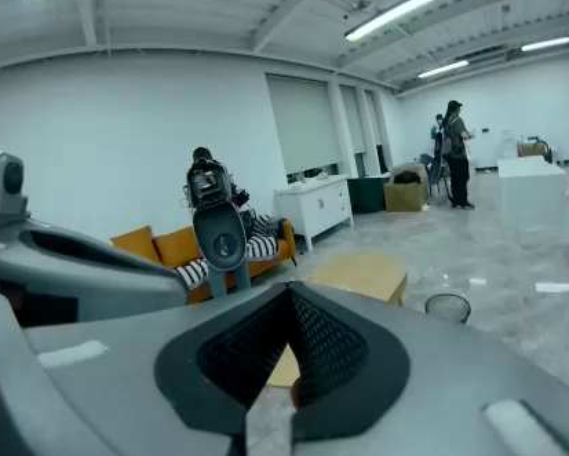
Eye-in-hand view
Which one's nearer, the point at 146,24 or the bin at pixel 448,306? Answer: The bin at pixel 448,306.
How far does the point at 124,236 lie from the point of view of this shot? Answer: 1.71m.
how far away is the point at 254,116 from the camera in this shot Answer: 2.43m.
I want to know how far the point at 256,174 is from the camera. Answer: 2.57m.
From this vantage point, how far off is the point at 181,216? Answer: 2.09m.
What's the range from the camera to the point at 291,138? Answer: 2.97m.
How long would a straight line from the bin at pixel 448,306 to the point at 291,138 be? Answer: 2.82m.
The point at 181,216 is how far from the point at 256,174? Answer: 1.05m.
